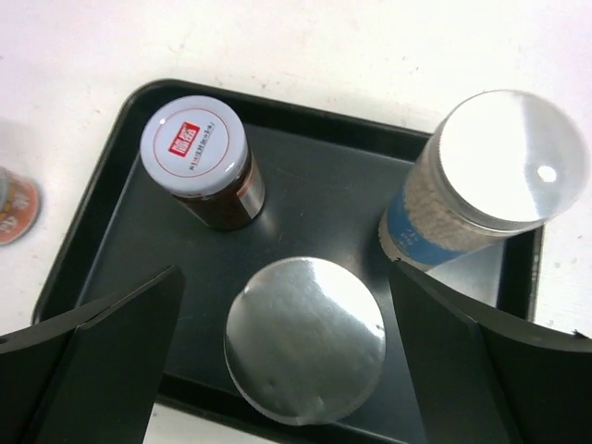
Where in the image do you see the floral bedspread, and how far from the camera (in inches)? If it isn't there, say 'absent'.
absent

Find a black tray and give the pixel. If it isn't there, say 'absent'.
column 324, row 194

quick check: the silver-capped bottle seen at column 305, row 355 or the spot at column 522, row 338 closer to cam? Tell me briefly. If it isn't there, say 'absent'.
That's the spot at column 522, row 338.

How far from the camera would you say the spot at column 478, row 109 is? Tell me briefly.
About 5.8 inches from the camera.

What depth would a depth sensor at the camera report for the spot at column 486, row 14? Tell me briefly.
I'd say 13.2 inches.

